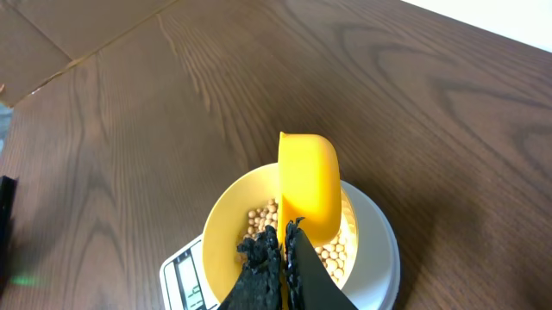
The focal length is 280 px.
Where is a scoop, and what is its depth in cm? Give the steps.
Pixel: (307, 158)
Edge pixels: (280, 189), (340, 189)
Size in pixels = 340 - 280 = 60 px
Actual size ~ 2.9 cm
Depth = focal length * actual size / size in pixels = 280 * 2.9 / 60 = 13.5 cm
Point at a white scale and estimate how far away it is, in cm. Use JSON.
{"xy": [371, 289], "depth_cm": 19.9}
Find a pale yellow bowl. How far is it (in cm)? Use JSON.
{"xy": [255, 188], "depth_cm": 24.7}
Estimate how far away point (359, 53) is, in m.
0.402
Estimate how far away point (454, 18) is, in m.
0.375
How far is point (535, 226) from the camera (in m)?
0.220
